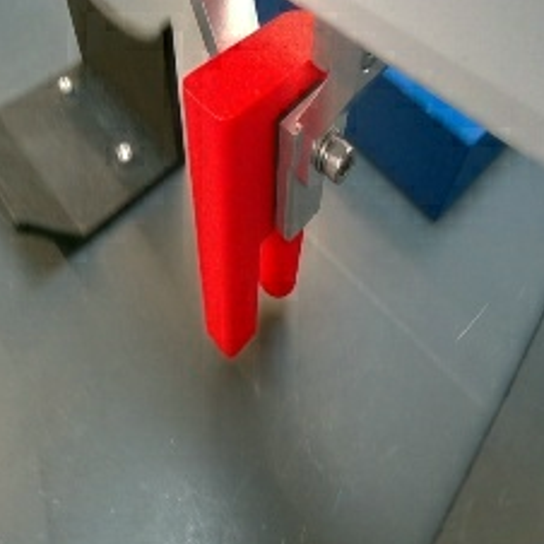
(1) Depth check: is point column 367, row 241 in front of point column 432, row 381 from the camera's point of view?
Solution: no
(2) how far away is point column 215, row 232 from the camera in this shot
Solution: Close to 13.5 cm.
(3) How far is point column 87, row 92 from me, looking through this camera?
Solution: I'd estimate 26.7 cm.
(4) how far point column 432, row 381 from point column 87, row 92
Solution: About 26.9 cm.
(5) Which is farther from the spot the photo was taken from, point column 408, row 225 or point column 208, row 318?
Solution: I'd go with point column 408, row 225.
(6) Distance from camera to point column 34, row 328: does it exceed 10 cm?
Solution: yes
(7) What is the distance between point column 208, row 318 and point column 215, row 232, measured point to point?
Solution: I get 5.3 cm.
